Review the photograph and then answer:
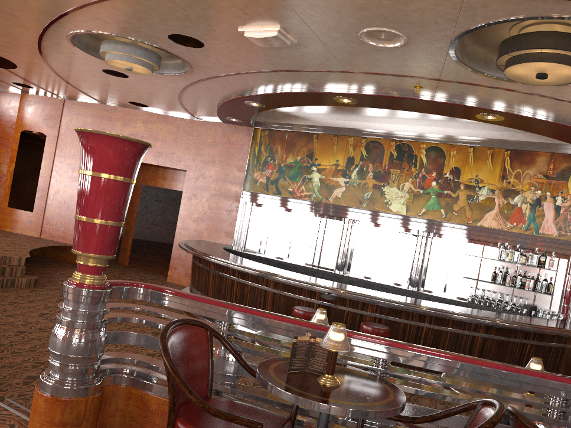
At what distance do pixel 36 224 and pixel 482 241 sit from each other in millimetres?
9391

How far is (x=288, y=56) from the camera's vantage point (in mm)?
6023

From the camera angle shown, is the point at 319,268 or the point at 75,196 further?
the point at 75,196

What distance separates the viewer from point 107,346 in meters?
5.88

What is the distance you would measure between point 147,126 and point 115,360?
364 inches

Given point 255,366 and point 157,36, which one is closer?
point 255,366

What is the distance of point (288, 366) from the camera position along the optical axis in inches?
87.9

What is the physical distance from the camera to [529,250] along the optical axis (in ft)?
27.6

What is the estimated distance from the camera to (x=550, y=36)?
429cm

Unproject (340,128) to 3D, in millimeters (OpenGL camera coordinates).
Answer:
(1041, 1622, -9956)

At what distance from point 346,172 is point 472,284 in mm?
3027

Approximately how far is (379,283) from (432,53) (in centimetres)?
487

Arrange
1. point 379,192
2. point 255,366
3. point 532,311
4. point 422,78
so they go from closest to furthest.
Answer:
point 255,366 → point 422,78 → point 532,311 → point 379,192

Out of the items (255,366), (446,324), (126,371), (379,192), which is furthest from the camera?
(379,192)

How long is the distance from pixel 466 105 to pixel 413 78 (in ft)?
3.09

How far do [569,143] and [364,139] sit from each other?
350 centimetres

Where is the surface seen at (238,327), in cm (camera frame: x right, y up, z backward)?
(-67, -163, -748)

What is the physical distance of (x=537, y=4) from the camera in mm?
3782

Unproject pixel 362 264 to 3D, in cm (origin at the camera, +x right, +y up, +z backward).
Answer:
(145, -95, -976)

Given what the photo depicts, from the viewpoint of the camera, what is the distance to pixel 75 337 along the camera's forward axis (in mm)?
2567

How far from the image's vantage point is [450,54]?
5.01 meters

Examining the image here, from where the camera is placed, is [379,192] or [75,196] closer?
[379,192]

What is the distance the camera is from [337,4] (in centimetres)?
439
